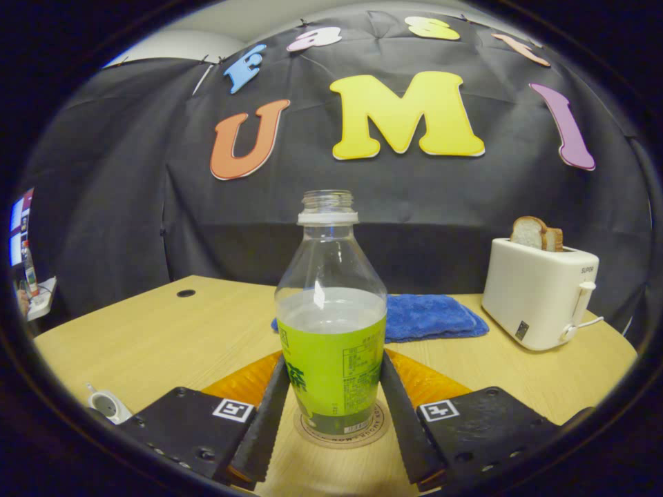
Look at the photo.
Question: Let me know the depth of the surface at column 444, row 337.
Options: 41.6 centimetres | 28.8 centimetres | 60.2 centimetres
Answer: 28.8 centimetres

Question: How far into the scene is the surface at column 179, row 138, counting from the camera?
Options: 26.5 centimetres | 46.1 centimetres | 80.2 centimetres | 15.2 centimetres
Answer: 80.2 centimetres

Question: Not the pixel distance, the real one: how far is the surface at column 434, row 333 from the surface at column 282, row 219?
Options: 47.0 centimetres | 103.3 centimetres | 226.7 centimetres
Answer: 47.0 centimetres

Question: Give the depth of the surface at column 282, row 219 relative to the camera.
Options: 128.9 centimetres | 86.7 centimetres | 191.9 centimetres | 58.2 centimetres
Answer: 58.2 centimetres

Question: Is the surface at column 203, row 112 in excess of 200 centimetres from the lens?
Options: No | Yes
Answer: No

